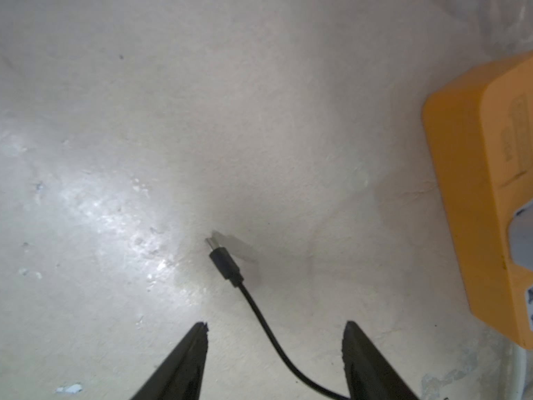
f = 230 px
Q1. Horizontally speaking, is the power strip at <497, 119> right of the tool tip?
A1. Yes.

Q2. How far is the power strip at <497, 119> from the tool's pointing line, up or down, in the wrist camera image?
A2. Up 7.4 centimetres.

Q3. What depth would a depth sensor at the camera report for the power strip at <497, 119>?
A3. 10.4 centimetres.

